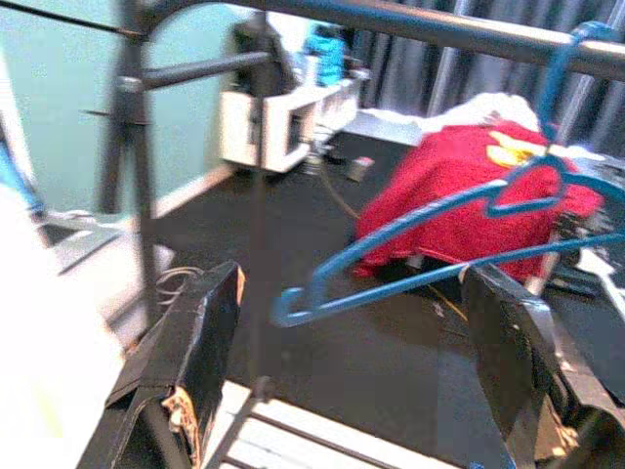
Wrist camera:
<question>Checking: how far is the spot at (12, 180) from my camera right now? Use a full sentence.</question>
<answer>Looking through the camera, the spot at (12, 180) is about 93.8 cm away.</answer>
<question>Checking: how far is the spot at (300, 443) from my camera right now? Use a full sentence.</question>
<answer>Looking through the camera, the spot at (300, 443) is about 94.4 cm away.</answer>
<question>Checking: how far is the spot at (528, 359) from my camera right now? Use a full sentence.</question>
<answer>Looking through the camera, the spot at (528, 359) is about 7.4 cm away.</answer>
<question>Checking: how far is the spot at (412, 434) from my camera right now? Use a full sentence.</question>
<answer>Looking through the camera, the spot at (412, 434) is about 99.3 cm away.</answer>
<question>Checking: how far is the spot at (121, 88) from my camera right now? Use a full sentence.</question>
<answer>Looking through the camera, the spot at (121, 88) is about 28.5 cm away.</answer>
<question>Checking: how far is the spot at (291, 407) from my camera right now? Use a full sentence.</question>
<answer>Looking through the camera, the spot at (291, 407) is about 102.0 cm away.</answer>
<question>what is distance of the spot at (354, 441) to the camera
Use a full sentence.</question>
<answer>Seen from the camera, the spot at (354, 441) lies at a depth of 96.3 cm.</answer>
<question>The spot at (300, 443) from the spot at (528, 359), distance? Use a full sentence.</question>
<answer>The spot at (300, 443) and the spot at (528, 359) sit about 99.9 cm from each other.</answer>
